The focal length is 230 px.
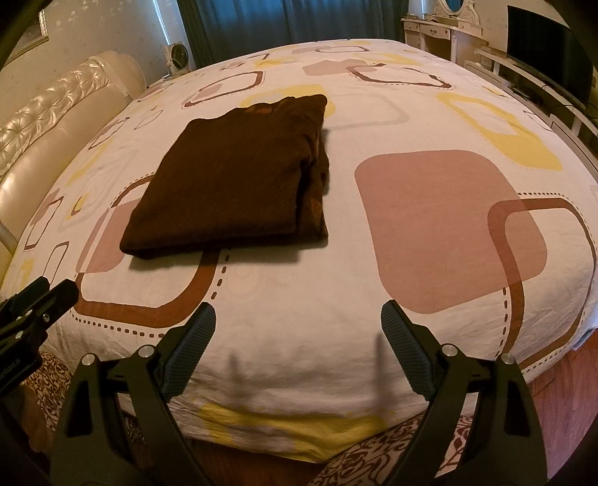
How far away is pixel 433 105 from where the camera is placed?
0.312 metres

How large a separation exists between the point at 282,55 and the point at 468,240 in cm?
111.4

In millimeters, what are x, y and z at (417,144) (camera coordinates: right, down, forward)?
(150, -123, 245)

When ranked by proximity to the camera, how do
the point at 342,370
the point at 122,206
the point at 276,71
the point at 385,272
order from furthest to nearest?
1. the point at 276,71
2. the point at 122,206
3. the point at 385,272
4. the point at 342,370

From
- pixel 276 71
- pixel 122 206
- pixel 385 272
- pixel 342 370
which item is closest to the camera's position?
pixel 342 370

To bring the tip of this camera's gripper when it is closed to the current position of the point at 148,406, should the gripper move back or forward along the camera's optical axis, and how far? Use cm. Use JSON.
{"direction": "back", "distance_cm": 8.7}

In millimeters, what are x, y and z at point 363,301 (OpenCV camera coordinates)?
(44, 42, 150)

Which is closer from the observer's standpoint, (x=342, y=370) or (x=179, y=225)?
(x=342, y=370)

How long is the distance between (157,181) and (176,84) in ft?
4.316

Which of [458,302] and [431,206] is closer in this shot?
[458,302]

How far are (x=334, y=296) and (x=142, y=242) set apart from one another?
0.181 meters

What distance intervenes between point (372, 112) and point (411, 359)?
0.347 metres

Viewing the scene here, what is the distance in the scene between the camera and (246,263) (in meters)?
0.185

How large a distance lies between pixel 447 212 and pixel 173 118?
636 mm

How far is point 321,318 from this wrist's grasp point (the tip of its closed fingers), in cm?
2.8

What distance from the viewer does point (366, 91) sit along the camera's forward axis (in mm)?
371

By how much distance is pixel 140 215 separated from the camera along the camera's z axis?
0.653 ft

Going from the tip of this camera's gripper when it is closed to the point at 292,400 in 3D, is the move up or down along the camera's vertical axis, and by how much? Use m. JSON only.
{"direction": "down", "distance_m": 0.066}

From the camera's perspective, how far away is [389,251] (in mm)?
169

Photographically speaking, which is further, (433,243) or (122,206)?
(122,206)

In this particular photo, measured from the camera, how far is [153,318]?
162mm

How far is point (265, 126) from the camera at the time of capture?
235mm

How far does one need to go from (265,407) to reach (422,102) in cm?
48.6

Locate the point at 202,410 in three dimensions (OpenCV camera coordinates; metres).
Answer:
(-0.071, 0.125, 0.125)

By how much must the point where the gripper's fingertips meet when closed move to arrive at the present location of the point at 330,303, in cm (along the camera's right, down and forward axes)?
(2.1, 0.6, 2.5)

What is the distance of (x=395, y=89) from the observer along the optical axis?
1.202 ft

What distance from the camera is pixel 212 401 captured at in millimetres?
128
